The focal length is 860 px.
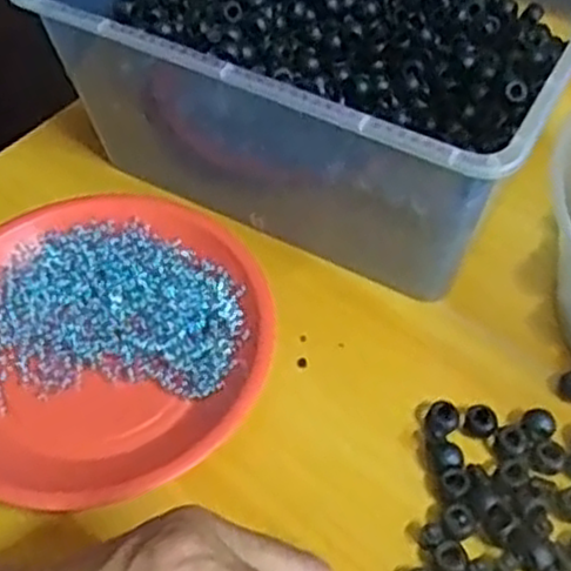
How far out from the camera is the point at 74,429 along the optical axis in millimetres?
458

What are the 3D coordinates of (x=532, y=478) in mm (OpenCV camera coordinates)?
(122, 95, 427)

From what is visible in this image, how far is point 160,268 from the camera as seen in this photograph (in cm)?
49.9

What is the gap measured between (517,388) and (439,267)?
0.080 metres

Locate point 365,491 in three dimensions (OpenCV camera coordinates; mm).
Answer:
(40, 103, 435)

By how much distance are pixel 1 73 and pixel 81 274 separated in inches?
9.24

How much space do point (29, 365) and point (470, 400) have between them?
24.1 cm

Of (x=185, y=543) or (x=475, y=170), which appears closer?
(x=185, y=543)

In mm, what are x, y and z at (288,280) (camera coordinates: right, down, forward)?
(2, -3, 514)

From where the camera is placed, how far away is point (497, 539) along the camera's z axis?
1.344 ft

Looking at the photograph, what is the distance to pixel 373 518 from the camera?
426 mm

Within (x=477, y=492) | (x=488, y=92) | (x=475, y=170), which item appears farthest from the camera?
(x=488, y=92)

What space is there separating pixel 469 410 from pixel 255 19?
29.9 cm

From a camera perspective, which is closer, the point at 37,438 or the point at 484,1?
the point at 37,438

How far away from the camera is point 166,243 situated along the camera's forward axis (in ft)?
1.676

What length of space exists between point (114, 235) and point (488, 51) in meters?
0.277

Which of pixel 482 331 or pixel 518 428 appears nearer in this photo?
pixel 518 428

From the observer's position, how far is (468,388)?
1.550 feet

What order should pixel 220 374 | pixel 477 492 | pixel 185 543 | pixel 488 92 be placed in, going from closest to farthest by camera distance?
1. pixel 185 543
2. pixel 477 492
3. pixel 220 374
4. pixel 488 92

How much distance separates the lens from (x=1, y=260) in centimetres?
50.1

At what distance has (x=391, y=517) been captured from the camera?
0.427m

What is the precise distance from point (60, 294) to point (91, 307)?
0.021 meters

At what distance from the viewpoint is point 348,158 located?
436mm
